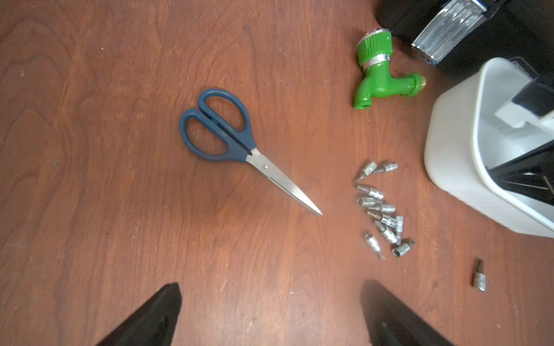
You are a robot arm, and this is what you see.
[request] How should I move, left or right, to get my gripper in line with the white storage box at (472, 142)?
[reply] right
[request] How far in the gripper's pointing direction does the white storage box at (472, 142) lie beyond the fingertips, in inches? Number only.
[reply] 5.4
[request] With 20 inches more along my pointing direction, would I still be short of the green tap fitting at (379, 85)? Return a boolean.
[reply] false
[request] Which way should you move, and how far in each direction, so you point directly at the green tap fitting at (379, 85), in inches? Number only. Positive means right and up.
[reply] [5.0, 3.0]
